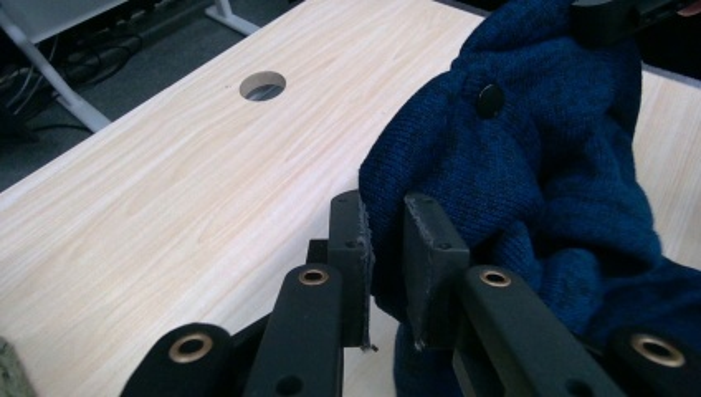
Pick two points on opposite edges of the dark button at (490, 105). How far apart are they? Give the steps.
Real size ≈ 1.1 cm
Edge pixels: (490, 85), (490, 118)
Apparent size = 118 − 85 = 33 px
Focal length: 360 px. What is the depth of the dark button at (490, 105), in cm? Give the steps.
Distance = focal length × real size / apparent size = 360 × 1.1 / 33 = 12.0 cm
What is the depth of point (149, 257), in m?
0.272
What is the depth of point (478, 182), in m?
0.101
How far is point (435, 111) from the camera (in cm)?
9.6
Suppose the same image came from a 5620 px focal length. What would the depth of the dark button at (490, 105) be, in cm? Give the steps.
Distance = focal length × real size / apparent size = 5620 × 1.1 / 33 = 187.3 cm
